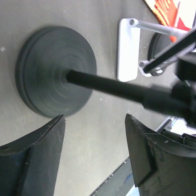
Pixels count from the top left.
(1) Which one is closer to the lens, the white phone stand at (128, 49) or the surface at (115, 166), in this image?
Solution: I'd say the white phone stand at (128, 49).
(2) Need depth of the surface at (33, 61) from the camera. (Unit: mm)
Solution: About 158 millimeters from the camera.
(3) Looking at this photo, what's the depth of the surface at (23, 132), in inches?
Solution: 7.1 inches.
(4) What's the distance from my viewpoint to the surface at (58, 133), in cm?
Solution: Approximately 12.0 centimeters.
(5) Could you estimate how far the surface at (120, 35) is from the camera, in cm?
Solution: About 27.2 centimeters from the camera.
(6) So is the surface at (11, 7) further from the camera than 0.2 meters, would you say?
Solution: No.
